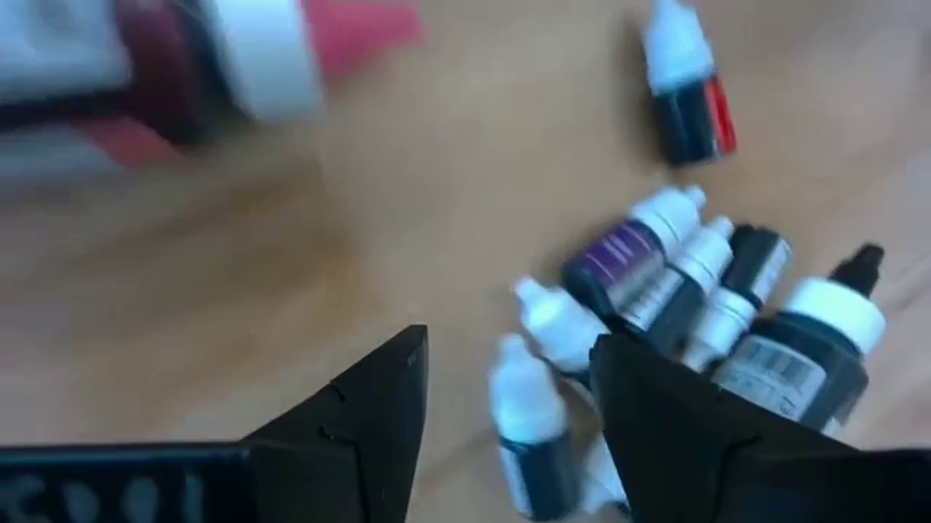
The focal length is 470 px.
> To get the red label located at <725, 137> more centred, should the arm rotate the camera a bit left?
No.
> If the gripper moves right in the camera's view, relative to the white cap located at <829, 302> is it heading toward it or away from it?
Toward it.
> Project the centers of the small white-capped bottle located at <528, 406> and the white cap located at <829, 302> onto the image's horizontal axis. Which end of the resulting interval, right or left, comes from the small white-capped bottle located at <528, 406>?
Left.
